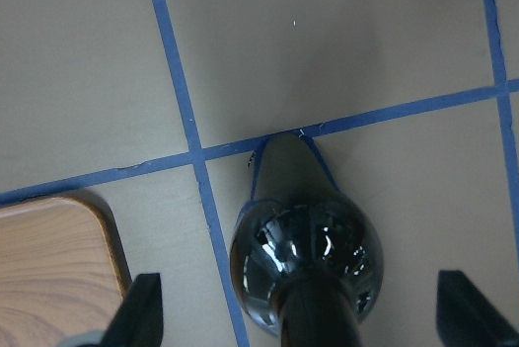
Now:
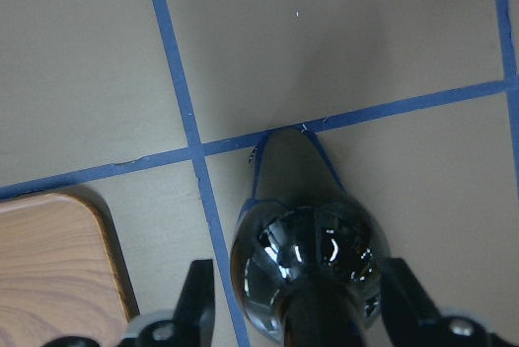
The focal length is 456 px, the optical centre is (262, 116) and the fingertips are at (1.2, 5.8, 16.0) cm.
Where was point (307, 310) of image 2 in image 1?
[302, 303]
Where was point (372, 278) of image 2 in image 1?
[365, 274]
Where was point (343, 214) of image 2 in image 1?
[337, 212]
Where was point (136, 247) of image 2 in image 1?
[138, 250]
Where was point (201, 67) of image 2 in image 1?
[202, 74]
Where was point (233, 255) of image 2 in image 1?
[232, 254]
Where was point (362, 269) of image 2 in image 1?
[355, 264]
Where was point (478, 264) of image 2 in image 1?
[471, 265]
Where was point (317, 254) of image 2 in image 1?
[312, 249]
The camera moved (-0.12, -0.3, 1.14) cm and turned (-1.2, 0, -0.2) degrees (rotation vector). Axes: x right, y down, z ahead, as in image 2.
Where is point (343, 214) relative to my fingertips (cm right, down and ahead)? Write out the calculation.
Match in image 1: (337, 212)
Lens distortion: small, but the parallax is too slight for a reliable depth
Estimated depth ≈ 19.8 cm
Right of the camera = (x - centre x) * depth / focal length = (343 - 262) * 19.8 / 456 = 3.5 cm
Down from the camera = (y - centre y) * depth / focal length = (214 - 116) * 19.8 / 456 = 4.3 cm
Offset = (right, down, depth) - fingertips = (3.5, 4.3, 19.8) - (1.2, 5.8, 16.0) = (2.3, -1.5, 3.8) cm
Between the fingers? no
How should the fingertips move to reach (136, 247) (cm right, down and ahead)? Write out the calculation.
Match in image 1: (138, 250)
Lens distortion: small
Without the rotation = (138, 250) rotated by (1.2, 0, 0.2) degrees = (138, 239)
Disparity in y = 239 - 247 = -8 px, too small to triangulate
Estimated depth ≈ 36.1 cm
Right of the camera = (x - centre x) * depth / focal length = (136 - 262) * 36.1 / 456 = -10.0 cm
Down from the camera = (y - centre y) * depth / focal length = (247 - 116) * 36.1 / 456 = 10.4 cm
Offset = (right, down, depth) - fingertips = (-10.0, 10.4, 36.1) - (1.2, 5.8, 16.0) = (-11.2, 4.6, 20.1) cm
Between the fingers? no
